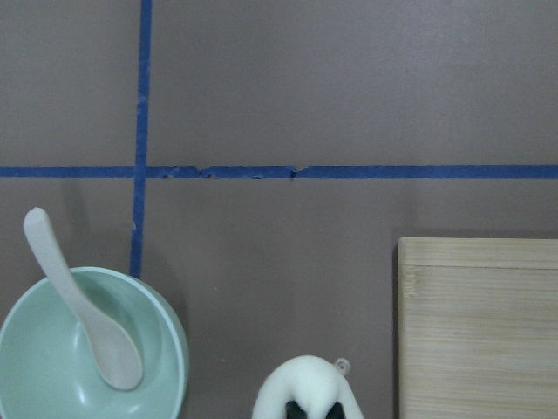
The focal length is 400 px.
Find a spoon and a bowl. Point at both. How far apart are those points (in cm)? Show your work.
Spoon: pixel (117, 357), depth: about 30.5 cm
Bowl: pixel (51, 380), depth: about 30.1 cm
Gap across the image: about 5.1 cm
Depth gap = 30.5 - 30.1 = 0.4 cm
Straight-line distance = sqrt(gap across the image^2 + depth gap^2) = sqrt(5.1^2 + 0.4^2) = 5.1 cm
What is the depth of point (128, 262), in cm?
32.8
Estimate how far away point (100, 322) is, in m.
0.29
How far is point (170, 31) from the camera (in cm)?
34.1
